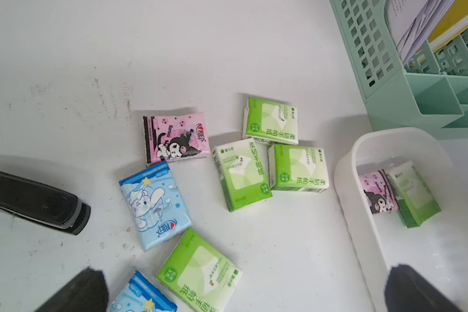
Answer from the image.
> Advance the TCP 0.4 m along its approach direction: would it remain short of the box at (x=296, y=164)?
no
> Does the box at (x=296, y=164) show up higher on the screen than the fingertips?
yes
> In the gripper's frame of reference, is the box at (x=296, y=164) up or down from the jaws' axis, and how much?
0.140 m down
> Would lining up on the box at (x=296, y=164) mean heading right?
yes
